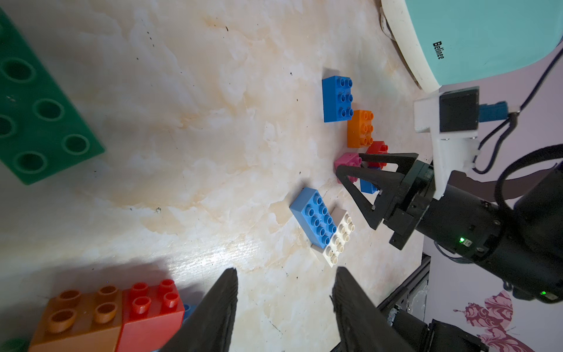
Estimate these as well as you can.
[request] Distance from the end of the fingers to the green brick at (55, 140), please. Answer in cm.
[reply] 12.1
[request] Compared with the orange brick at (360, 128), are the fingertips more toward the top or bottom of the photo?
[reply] bottom
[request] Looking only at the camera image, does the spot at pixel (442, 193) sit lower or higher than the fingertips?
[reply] higher
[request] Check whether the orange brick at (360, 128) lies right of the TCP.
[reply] yes
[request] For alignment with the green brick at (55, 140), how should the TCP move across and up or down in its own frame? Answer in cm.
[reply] 10.3 left, 5.9 up
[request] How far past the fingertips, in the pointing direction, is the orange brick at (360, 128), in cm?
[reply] 20.0
